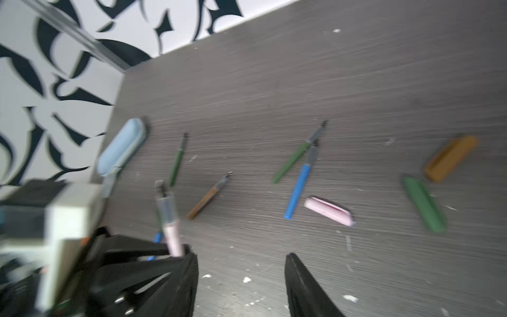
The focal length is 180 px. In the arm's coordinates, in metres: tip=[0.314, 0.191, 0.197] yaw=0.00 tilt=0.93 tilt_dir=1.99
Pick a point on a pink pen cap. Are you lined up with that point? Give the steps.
Pink pen cap: at (328, 210)
Spot straight below the gripper: (308, 244)
Offset right in the image: about 0.032 m
Offset up in the image: about 0.040 m
Image right, in the arm's axes = (cos(yaw), sin(yaw)) = (cos(0.00), sin(0.00)) = (1.000, 0.000)
Image up, in the arm's axes = (-sin(yaw), cos(yaw)) = (0.000, 1.000)
Move = offset right * image right + offset up * image up = 0.032 * (1.000, 0.000) + 0.040 * (0.000, 1.000) = (0.032, 0.040) m
Target = tip + move = (0.314, 0.191) + (0.032, 0.040) = (0.346, 0.231) m
Length of the move = sqrt(0.032^2 + 0.040^2) = 0.051 m
Lined up (within 0.02 m)? 0.051 >= 0.02, so no
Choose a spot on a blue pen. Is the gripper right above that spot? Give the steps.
Blue pen: at (297, 189)
Spot straight below the gripper: (308, 244)
Offset right in the image: about -0.006 m
Offset up in the image: about 0.071 m
Image right, in the arm's axes = (cos(yaw), sin(yaw)) = (cos(0.00), sin(0.00)) = (1.000, 0.000)
Image up, in the arm's axes = (-sin(yaw), cos(yaw)) = (0.000, 1.000)
Move = offset right * image right + offset up * image up = -0.006 * (1.000, 0.000) + 0.071 * (0.000, 1.000) = (-0.006, 0.071) m
Target = tip + move = (0.314, 0.191) + (-0.006, 0.071) = (0.308, 0.262) m
Length of the move = sqrt((-0.006)^2 + 0.071^2) = 0.071 m
Lined up (within 0.02 m)? 0.071 >= 0.02, so no
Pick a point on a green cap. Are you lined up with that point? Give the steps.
Green cap: at (423, 204)
Spot straight below the gripper: (308, 244)
Offset right in the image: about 0.130 m
Offset up in the image: about 0.043 m
Image right, in the arm's axes = (cos(yaw), sin(yaw)) = (cos(0.00), sin(0.00)) = (1.000, 0.000)
Image up, in the arm's axes = (-sin(yaw), cos(yaw)) = (0.000, 1.000)
Move = offset right * image right + offset up * image up = 0.130 * (1.000, 0.000) + 0.043 * (0.000, 1.000) = (0.130, 0.043) m
Target = tip + move = (0.314, 0.191) + (0.130, 0.043) = (0.444, 0.234) m
Length of the move = sqrt(0.130^2 + 0.043^2) = 0.137 m
Lined up (within 0.02 m)? 0.137 >= 0.02, so no
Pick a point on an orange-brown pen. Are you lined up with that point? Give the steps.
Orange-brown pen: at (208, 197)
Spot straight below the gripper: (308, 244)
Offset right in the image: about -0.175 m
Offset up in the image: about 0.072 m
Image right, in the arm's axes = (cos(yaw), sin(yaw)) = (cos(0.00), sin(0.00)) = (1.000, 0.000)
Image up, in the arm's axes = (-sin(yaw), cos(yaw)) = (0.000, 1.000)
Move = offset right * image right + offset up * image up = -0.175 * (1.000, 0.000) + 0.072 * (0.000, 1.000) = (-0.175, 0.072) m
Target = tip + move = (0.314, 0.191) + (-0.175, 0.072) = (0.139, 0.263) m
Length of the move = sqrt((-0.175)^2 + 0.072^2) = 0.189 m
Lined up (within 0.02 m)? 0.189 >= 0.02, so no
